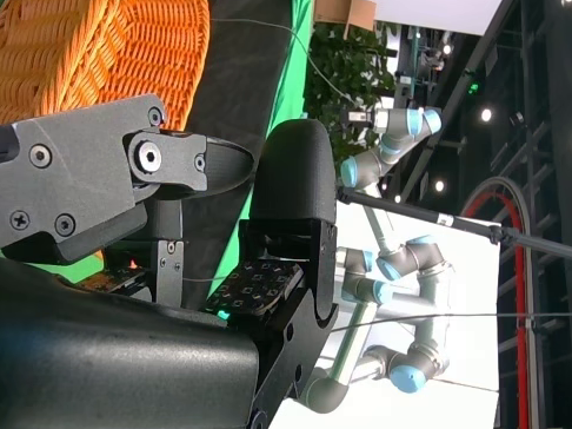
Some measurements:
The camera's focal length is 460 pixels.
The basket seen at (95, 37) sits 25.8 centimetres from the camera.
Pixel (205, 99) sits 106.0 centimetres from the camera.
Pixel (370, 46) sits 462.0 centimetres from the camera.
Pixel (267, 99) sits 106.8 centimetres from the camera.
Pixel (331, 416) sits 188.1 centimetres from the camera.
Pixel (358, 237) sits 191.1 centimetres from the camera.
